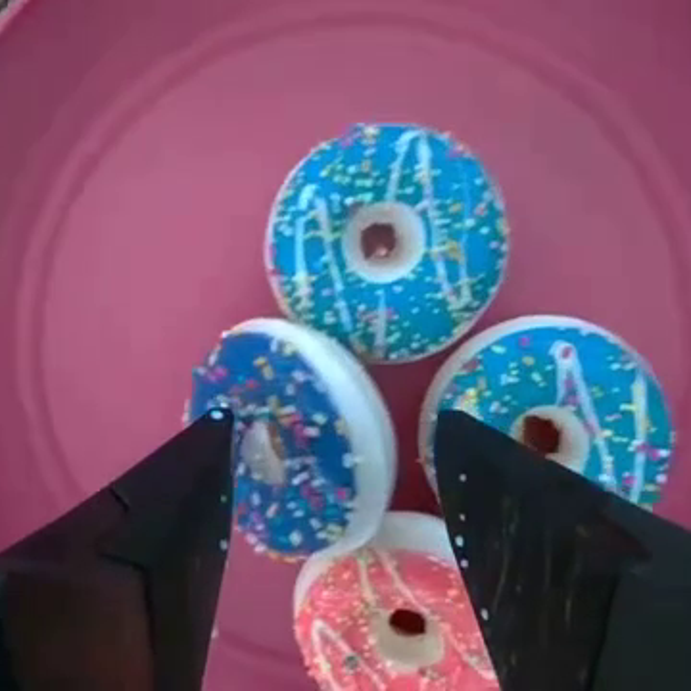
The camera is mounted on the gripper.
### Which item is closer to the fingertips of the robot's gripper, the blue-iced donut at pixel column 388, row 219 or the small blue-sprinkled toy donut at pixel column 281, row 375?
small blue-sprinkled toy donut

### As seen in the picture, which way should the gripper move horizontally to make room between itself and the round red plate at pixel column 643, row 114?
left

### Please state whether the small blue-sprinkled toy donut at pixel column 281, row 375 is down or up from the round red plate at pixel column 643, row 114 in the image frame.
down

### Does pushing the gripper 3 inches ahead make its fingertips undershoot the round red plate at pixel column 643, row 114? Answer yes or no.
no

